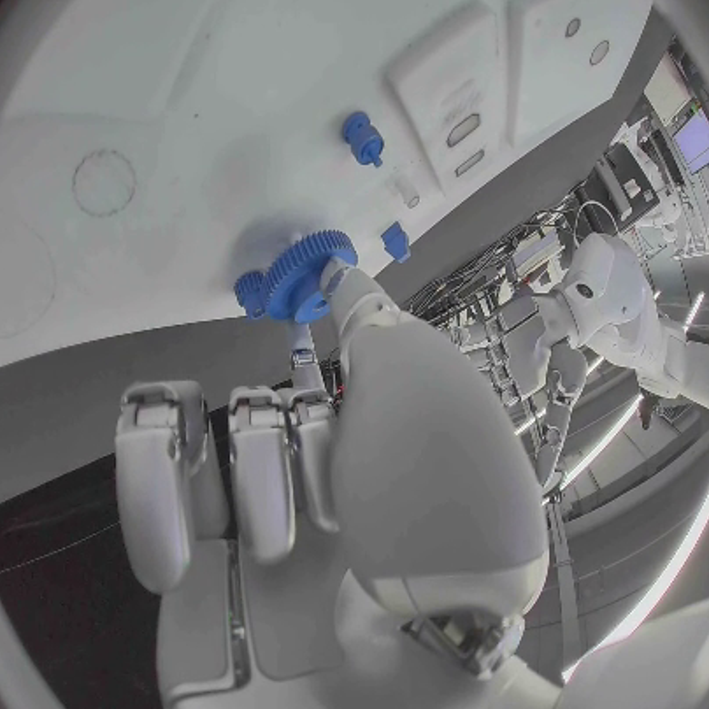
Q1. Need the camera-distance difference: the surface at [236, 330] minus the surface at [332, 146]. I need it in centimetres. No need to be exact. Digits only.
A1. 11

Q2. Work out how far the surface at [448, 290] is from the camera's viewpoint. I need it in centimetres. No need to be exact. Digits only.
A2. 57

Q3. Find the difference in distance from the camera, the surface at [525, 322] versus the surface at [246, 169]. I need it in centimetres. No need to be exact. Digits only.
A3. 13

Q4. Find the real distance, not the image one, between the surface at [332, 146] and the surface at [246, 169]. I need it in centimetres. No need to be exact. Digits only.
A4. 4

